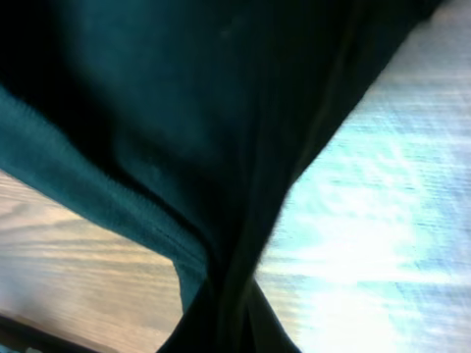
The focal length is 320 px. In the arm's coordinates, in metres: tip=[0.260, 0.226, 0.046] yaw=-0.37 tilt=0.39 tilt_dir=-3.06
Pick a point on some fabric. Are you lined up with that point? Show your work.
Fabric: at (158, 107)
Spot straight below the gripper: (272, 191)
Error right in the picture ≈ -0.053 m
Error up in the picture ≈ 0.029 m
Picture right, in the arm's axes = (cos(yaw), sin(yaw)) = (cos(-0.37), sin(-0.37)) = (0.932, -0.362)
Picture up, in the arm's axes = (-sin(yaw), cos(yaw)) = (0.362, 0.932)
Move = error right × picture right + error up × picture up = -0.053 × (0.932, -0.362) + 0.029 × (0.362, 0.932) = (-0.039, 0.046) m
Target = tip + move = (0.260, 0.226) + (-0.039, 0.046) = (0.221, 0.272) m
Distance to move = √((-0.039)² + 0.046²) = 0.060 m
Lined up (within 0.02 m)? 0.060 ≥ 0.02, so no
